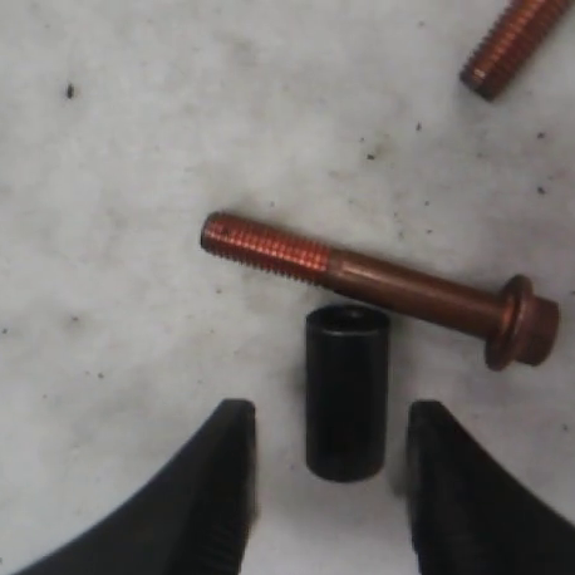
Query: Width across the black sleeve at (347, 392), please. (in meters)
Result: About 0.017 m
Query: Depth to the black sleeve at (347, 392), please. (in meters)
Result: About 0.126 m
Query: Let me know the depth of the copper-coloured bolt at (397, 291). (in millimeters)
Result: About 124 mm
